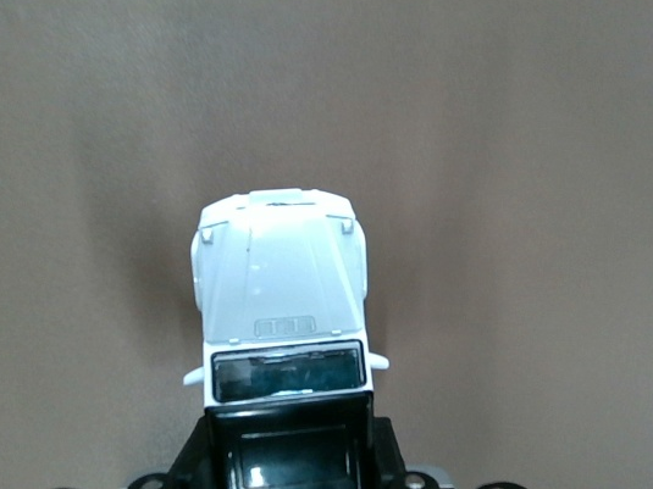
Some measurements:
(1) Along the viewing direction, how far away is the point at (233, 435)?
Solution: approximately 11.9 centimetres
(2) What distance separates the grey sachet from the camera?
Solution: can't see any grey sachet
